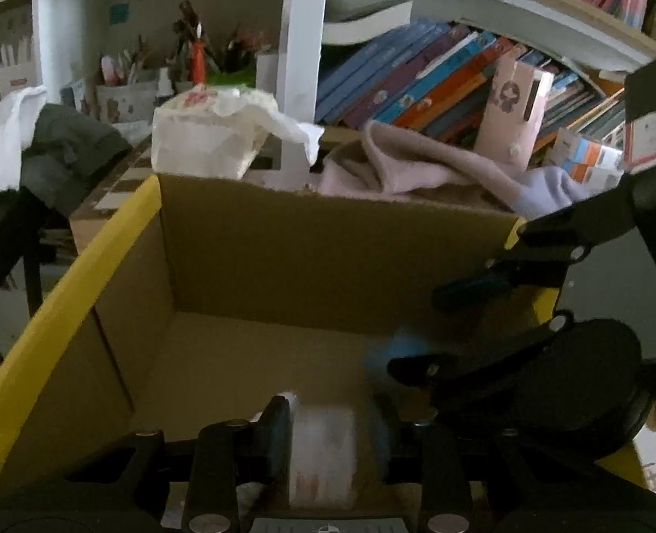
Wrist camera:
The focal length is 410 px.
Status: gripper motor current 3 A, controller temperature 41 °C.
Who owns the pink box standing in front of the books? I can't tell from the photo who owns it.
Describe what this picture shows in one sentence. Black gripper parts reach over an open cardboard box with yellow edges, with a cluttered shelf of books, cloth and other items behind it.
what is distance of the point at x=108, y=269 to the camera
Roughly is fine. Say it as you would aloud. seven inches
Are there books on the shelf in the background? Yes, a row of books is on the shelf.
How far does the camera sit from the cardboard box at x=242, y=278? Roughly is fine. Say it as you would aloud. eleven inches
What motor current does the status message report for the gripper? The status message reports a gripper motor current of 3 A.
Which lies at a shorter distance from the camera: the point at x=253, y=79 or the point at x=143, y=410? the point at x=143, y=410
